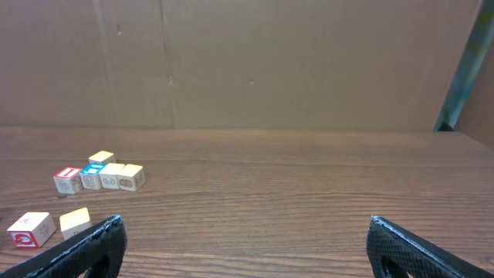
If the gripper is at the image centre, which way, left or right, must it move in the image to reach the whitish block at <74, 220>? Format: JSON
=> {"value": "left"}
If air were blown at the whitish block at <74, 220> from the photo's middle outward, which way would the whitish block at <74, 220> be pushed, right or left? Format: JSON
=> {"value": "left"}
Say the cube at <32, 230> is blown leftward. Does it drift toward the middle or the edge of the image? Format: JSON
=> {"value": "the edge"}
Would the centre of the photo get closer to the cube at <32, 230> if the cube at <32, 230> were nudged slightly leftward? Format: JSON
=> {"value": "no"}
